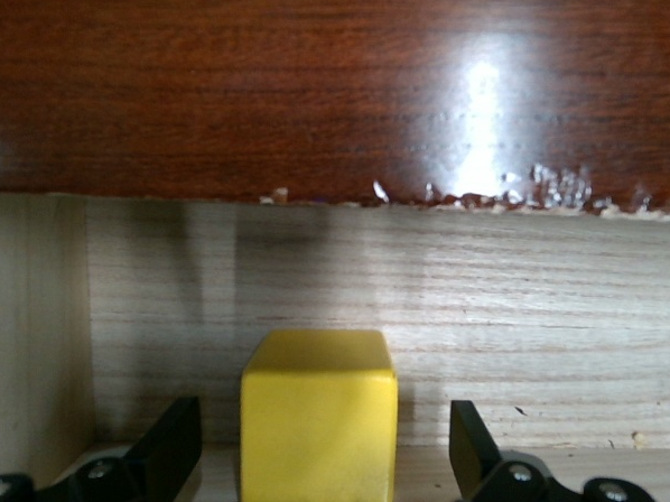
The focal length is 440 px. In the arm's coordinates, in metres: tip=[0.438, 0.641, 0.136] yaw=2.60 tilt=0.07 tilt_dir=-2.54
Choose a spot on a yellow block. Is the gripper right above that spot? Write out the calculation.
Yellow block: pixel (318, 389)
Going straight down, the gripper lands at: (329, 411)
Gap right in the image ≈ -0.002 m
Gap up in the image ≈ 0.019 m
Image right, in the arm's axes = (cos(yaw), sin(yaw)) = (cos(2.60), sin(2.60)) = (-0.857, 0.516)
Image up, in the arm's axes = (-sin(yaw), cos(yaw)) = (-0.516, -0.857)
Move = gap right × image right + gap up × image up = -0.002 × (-0.857, 0.516) + 0.019 × (-0.516, -0.857) = (-0.008, -0.017) m
Goal = tip + move = (0.438, 0.641) + (-0.008, -0.017) = (0.430, 0.624) m
Distance to move = √((-0.008)² + (-0.017)²) = 0.019 m
Lined up (within 0.02 m)? 0.019 < 0.02, so yes
